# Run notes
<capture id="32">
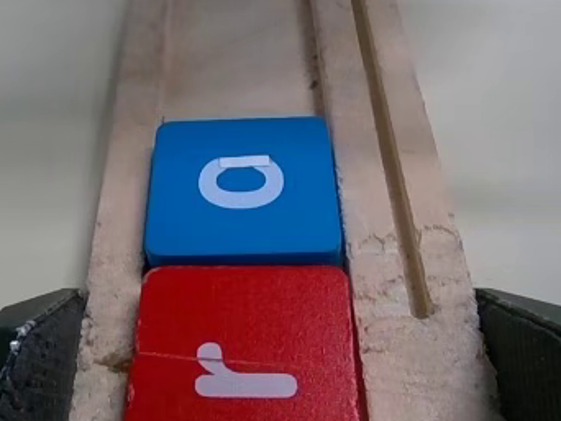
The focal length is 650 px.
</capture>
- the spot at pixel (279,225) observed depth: 10.3cm
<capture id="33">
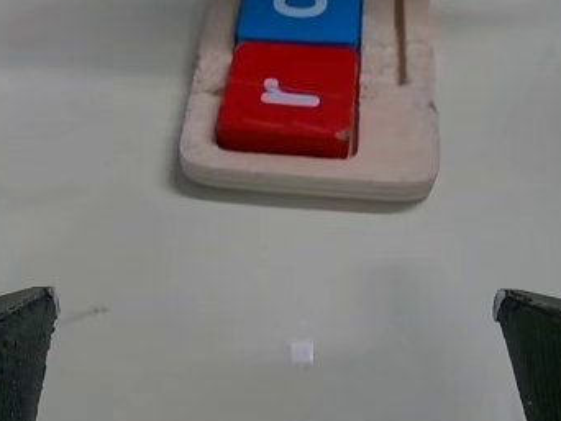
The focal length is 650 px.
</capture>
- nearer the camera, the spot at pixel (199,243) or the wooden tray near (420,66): The spot at pixel (199,243)
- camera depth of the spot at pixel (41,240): 14.1cm
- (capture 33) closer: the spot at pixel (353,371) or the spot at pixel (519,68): The spot at pixel (353,371)
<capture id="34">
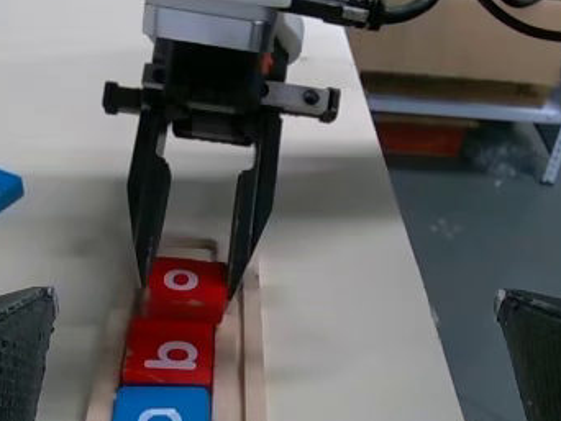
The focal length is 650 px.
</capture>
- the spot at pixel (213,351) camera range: 23.4cm
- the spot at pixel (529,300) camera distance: 9.8cm
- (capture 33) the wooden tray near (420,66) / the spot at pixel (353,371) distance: 8.6cm
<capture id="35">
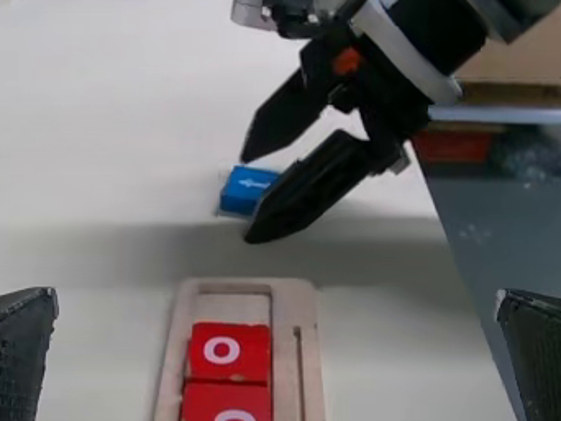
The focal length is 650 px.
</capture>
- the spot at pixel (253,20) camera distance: 30.5cm
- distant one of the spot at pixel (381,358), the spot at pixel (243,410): The spot at pixel (381,358)
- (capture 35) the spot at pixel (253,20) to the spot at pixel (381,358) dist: 16.2cm
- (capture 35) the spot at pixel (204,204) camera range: 35.7cm
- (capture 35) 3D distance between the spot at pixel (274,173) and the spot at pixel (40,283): 14.3cm
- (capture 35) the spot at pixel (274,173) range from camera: 36.7cm
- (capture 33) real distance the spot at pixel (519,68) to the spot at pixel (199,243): 10.1cm
